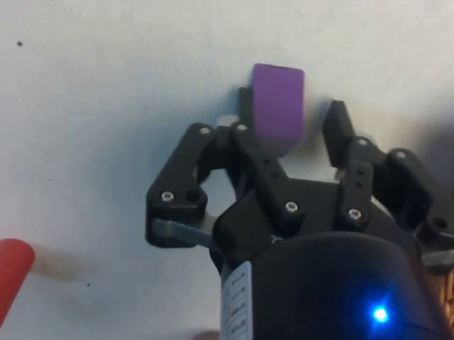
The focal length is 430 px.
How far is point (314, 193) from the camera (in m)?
0.152
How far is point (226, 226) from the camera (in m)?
0.139
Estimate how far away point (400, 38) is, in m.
0.238
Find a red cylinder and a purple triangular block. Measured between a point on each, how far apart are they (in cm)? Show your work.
Red cylinder: pixel (10, 272), depth ≈ 28.4 cm
Purple triangular block: pixel (278, 99), depth ≈ 23.3 cm
Gap across the image ≈ 19.9 cm
Depth gap = 28.4 − 23.3 = 5.1 cm
Total distance = √(gap across the image² + depth gap²) = √(19.9² + 5.1²) = 20.5 cm
